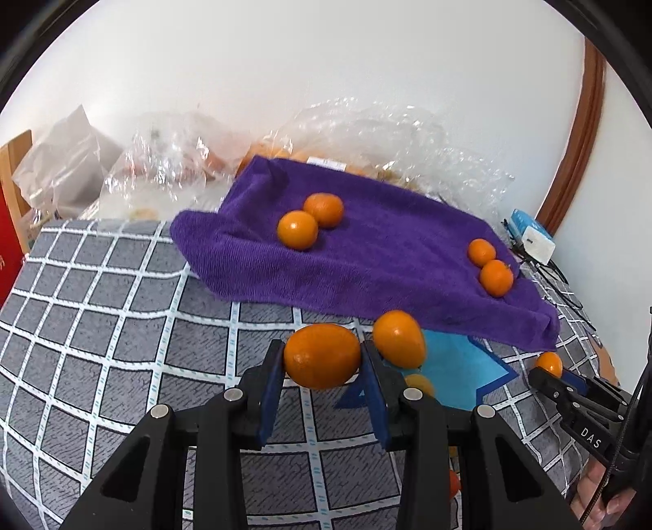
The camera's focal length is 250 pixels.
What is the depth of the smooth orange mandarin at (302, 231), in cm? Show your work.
Actual size ≈ 3.4 cm
Edges: (278, 223), (317, 236)
Size in the image = √((317 - 278)² + (236 - 223)²) = 41 px
Depth = focal length · actual size / size in the image = 250 · 3.4 / 41 = 20.7 cm
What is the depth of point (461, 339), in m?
0.18
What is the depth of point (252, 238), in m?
0.17
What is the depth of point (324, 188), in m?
0.31
